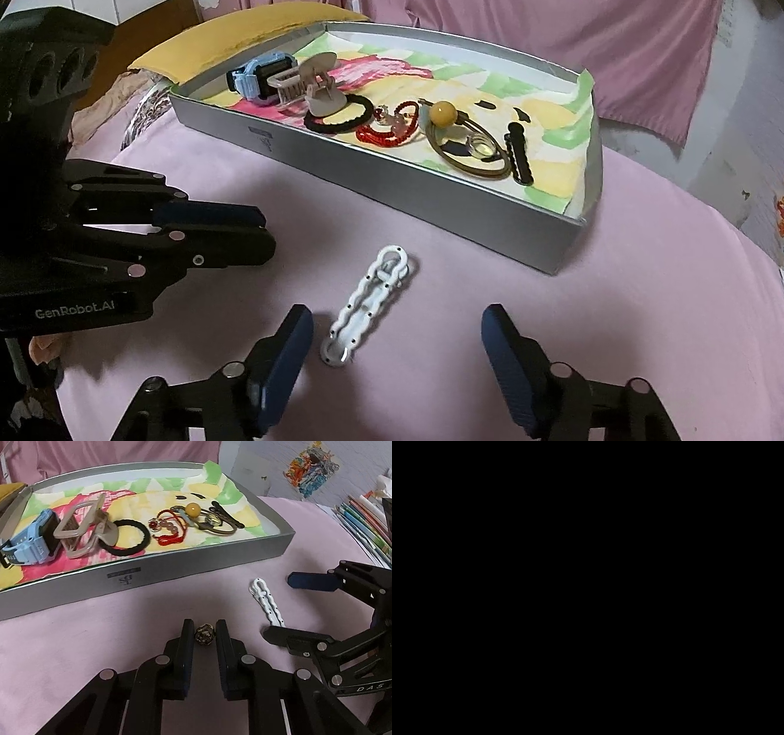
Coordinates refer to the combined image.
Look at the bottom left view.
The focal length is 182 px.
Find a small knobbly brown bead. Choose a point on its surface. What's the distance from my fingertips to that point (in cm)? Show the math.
Where the fingertips would meet: pixel (203, 626), depth ≈ 13.1 cm
Small knobbly brown bead: pixel (204, 634), depth ≈ 12.2 cm
Forward = object depth - fingertip depth = 12.2 - 13.1 = -0.9 cm
Right of the fingertips ≈ 0.0 cm
Down from the fingertips ≈ 0.3 cm
Distance = sqrt(forward^2 + right^2 + down^2) = sqrt((-0.9)^2 + 0.0^2 + 0.3^2) = 0.9 cm
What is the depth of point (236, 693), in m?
0.066
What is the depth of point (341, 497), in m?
0.677
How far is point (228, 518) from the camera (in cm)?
22.8
